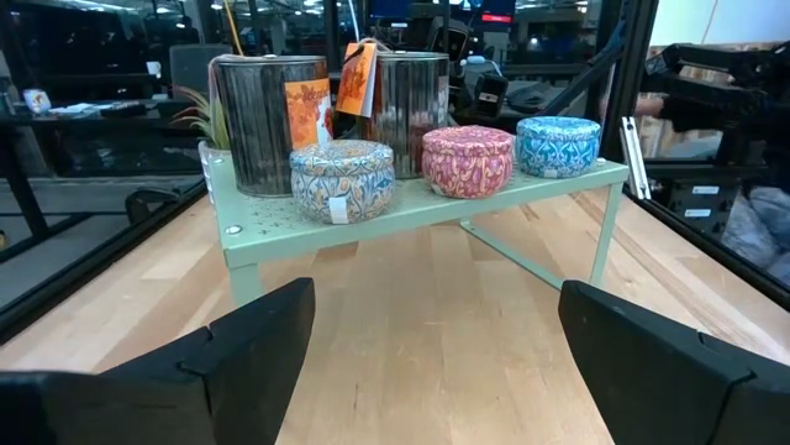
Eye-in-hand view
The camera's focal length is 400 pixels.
[request] fingertips to the round patterned candle tin at pixel [341, 168] under 6cm? Reply YES or NO.
[reply] NO
